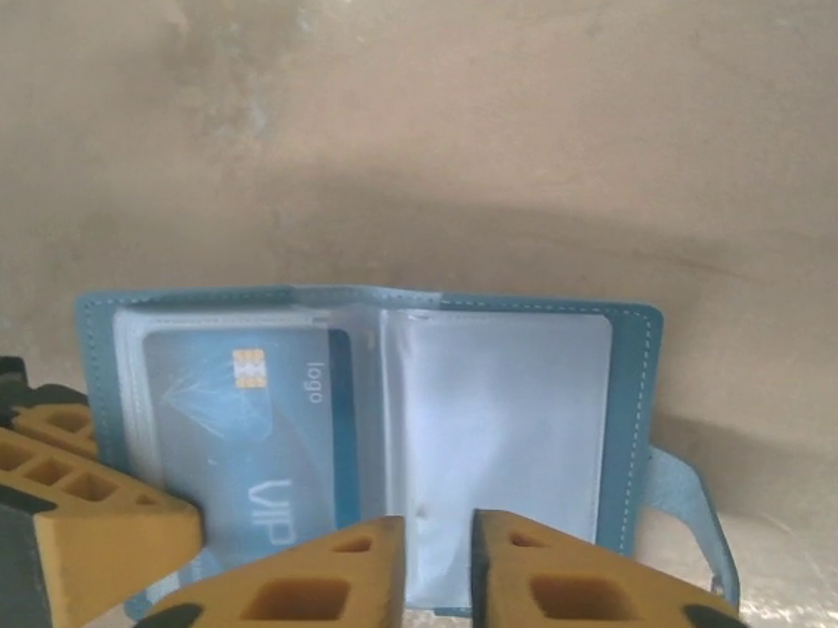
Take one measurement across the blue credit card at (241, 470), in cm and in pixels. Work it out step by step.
True span ≈ 5.4 cm
Opposite edges: (163, 472), (355, 469)
Span in pixels = √((355 − 163)² + (472 − 469)²) = 192 px
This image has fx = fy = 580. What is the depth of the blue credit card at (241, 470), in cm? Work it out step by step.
Distance from the camera = focal length × true span / span in pixels = 580 × 5.4 / 192 = 16.3 cm
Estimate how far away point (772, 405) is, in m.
0.163
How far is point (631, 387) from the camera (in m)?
0.153
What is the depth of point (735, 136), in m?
0.164
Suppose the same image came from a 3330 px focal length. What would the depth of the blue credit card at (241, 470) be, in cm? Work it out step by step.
Distance from the camera = focal length × true span / span in pixels = 3330 × 5.4 / 192 = 93.7 cm
